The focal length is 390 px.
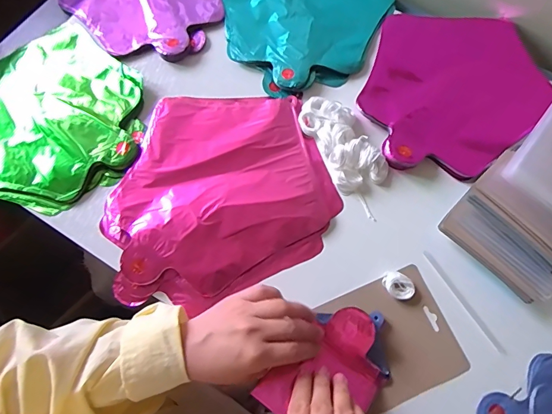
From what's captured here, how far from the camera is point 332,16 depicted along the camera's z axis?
529 millimetres

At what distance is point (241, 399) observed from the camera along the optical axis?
57.6cm

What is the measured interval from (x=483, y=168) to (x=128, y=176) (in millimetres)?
405

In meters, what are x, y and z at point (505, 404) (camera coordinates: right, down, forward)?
(0.221, 0.189, 0.375)

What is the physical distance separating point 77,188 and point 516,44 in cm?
56.8

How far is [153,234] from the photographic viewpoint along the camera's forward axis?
16.47 inches

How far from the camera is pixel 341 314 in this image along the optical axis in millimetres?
385

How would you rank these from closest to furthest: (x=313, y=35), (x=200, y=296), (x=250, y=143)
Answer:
(x=200, y=296) → (x=250, y=143) → (x=313, y=35)

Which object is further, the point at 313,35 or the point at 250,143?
the point at 313,35

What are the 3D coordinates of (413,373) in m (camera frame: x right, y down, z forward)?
(0.137, 0.165, 0.389)

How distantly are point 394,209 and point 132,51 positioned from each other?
0.391 meters

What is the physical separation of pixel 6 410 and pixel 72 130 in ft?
0.982

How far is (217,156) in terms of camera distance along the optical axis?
462 millimetres

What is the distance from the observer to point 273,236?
0.426 metres

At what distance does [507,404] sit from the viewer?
376mm

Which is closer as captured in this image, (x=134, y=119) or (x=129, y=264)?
(x=129, y=264)

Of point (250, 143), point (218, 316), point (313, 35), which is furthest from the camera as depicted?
point (313, 35)

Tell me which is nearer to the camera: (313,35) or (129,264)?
(129,264)

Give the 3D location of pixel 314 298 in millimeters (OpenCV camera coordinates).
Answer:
(41, 97, 414)

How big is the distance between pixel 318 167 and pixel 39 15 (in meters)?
0.471

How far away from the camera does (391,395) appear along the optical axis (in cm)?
38.3

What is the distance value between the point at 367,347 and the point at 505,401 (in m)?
0.140

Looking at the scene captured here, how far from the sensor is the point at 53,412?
32.6 cm
